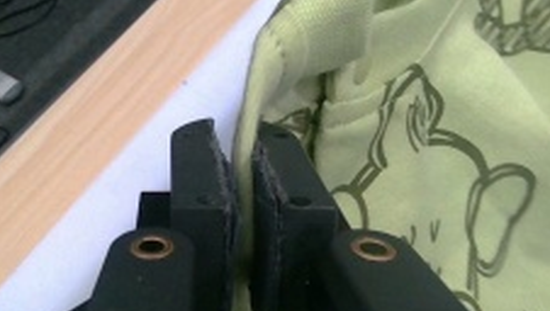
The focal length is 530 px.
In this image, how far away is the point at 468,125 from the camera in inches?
7.20

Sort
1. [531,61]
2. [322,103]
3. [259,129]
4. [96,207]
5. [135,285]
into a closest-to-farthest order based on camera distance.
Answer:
[135,285], [259,129], [322,103], [531,61], [96,207]

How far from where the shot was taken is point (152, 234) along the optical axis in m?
0.074

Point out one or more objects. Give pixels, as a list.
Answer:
- green baby garment (517, 83)

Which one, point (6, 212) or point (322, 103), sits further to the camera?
point (6, 212)

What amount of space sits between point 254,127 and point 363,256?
1.54 inches

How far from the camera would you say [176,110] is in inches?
14.18

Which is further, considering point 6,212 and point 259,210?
point 6,212

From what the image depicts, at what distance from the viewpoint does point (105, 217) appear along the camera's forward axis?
1.047 feet

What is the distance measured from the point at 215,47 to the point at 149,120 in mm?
73

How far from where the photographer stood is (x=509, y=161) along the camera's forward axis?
187 millimetres

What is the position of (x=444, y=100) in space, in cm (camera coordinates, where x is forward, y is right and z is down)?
(18.0, 5.3, -1.8)

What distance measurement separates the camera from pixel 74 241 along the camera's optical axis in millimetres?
311

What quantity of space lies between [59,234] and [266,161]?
0.859 feet

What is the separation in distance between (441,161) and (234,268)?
0.112m

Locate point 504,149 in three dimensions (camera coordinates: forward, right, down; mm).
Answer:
(186, 73, -2)

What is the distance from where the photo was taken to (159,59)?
41.5 centimetres

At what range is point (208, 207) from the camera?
0.079 meters
